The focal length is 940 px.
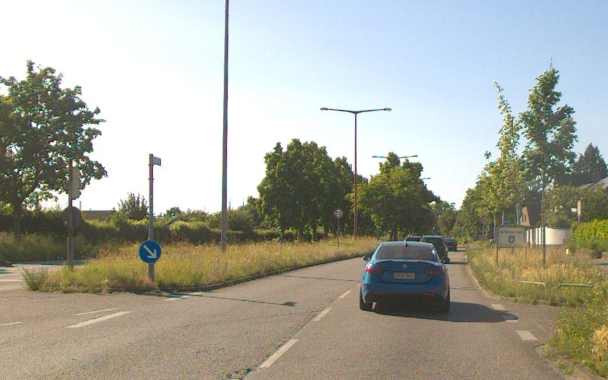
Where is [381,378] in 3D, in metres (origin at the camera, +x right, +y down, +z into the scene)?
(0.88, 2.04, 10.64)

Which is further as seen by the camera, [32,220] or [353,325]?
[32,220]

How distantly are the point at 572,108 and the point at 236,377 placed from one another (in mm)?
18319

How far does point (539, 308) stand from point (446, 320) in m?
4.17

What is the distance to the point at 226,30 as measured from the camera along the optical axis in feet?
124

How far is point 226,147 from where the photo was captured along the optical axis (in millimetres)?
37927

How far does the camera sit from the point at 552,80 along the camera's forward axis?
27.0 metres

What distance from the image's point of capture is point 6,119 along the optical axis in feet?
191

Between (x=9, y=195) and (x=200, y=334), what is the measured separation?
171ft

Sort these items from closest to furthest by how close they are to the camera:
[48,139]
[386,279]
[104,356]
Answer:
1. [104,356]
2. [386,279]
3. [48,139]

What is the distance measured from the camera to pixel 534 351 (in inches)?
529

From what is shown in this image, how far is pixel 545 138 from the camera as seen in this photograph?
27.2m

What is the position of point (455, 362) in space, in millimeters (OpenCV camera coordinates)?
(1958, 2144, 12062)

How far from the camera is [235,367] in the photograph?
37.6 feet

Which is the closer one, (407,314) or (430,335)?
(430,335)

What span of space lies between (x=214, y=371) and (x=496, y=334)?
621cm

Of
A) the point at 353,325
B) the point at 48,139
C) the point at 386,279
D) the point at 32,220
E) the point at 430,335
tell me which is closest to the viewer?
the point at 430,335

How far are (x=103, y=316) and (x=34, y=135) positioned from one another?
48.7 metres

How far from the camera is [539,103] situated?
26868 mm

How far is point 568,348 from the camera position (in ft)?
39.6

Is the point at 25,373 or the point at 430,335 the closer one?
the point at 25,373

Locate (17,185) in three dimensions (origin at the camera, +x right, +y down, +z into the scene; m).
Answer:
(-18.64, -0.20, 64.32)

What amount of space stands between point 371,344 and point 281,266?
2473 cm
